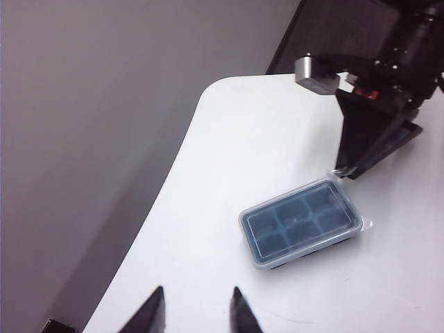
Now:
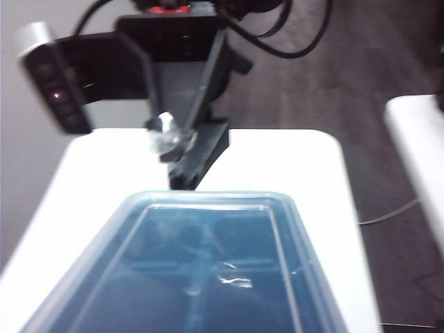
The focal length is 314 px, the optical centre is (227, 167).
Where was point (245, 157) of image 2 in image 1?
hidden
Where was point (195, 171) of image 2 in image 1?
moved
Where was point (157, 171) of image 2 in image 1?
[288, 119]
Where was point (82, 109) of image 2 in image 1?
moved
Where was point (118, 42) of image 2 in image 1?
moved
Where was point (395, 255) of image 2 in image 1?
out of view
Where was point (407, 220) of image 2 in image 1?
out of view
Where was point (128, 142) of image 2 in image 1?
[257, 90]
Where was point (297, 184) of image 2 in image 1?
out of view
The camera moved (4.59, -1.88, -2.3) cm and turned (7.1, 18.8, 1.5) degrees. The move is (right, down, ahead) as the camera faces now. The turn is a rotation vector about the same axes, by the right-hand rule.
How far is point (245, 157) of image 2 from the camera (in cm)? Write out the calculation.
Match in image 1: hidden, so can't triangulate
Depth by eye ≈ 52.9 cm
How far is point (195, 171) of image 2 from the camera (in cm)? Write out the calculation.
Match in image 1: it moved, so can't triangulate
Depth by eye ≈ 20.0 cm
